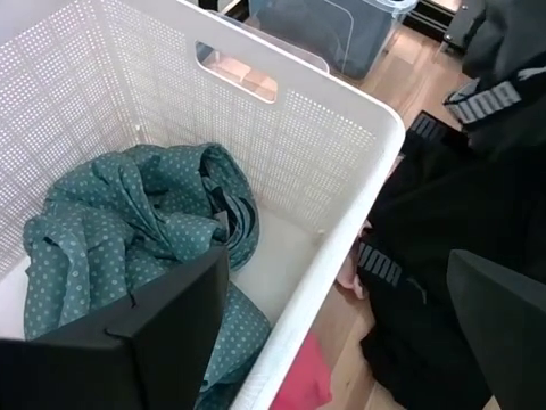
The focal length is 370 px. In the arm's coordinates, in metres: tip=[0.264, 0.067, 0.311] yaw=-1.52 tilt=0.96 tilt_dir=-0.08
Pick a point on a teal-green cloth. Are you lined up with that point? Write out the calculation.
Teal-green cloth: pixel (143, 251)
Going straight down, the gripper lands at: (294, 348)
Gap right in the image ≈ -0.124 m
Gap up in the image ≈ 0.117 m
Image right, in the arm's axes = (cos(yaw), sin(yaw)) = (cos(-1.52), sin(-1.52)) = (0.051, -0.999)
Image up, in the arm's axes = (-sin(yaw), cos(yaw)) = (0.999, 0.051)
Move = gap right × image right + gap up × image up = -0.124 × (0.051, -0.999) + 0.117 × (0.999, 0.051) = (0.111, 0.130) m
New position = tip + move = (0.264, 0.067) + (0.111, 0.130) = (0.375, 0.197) m
Distance to move = √(0.111² + 0.130²) = 0.171 m
Lined up (within 0.02 m)? 0.171 ≥ 0.02, so no
